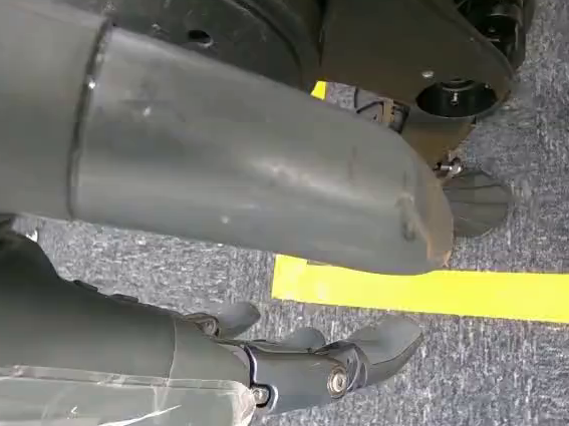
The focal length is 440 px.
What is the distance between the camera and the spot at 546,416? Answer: 19.5 inches
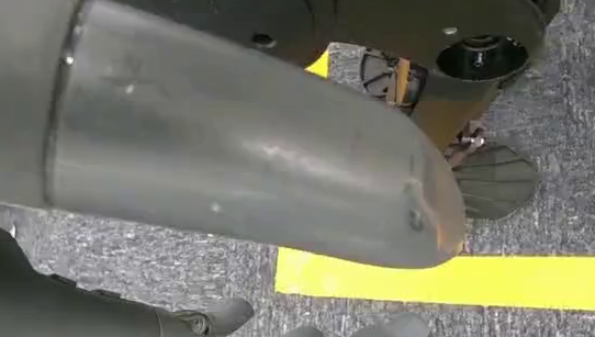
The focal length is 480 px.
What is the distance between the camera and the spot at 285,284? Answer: 27.0 inches
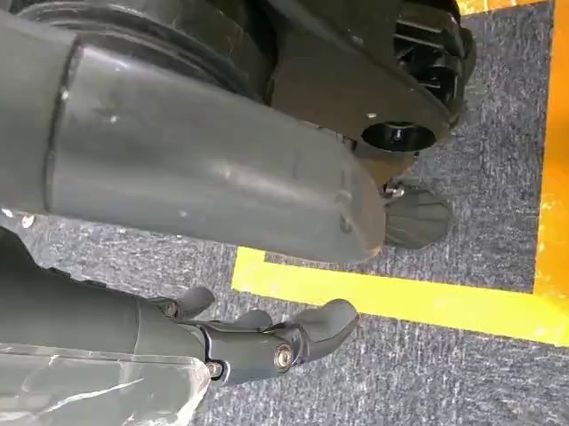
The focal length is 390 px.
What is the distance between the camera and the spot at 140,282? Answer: 31.1 inches
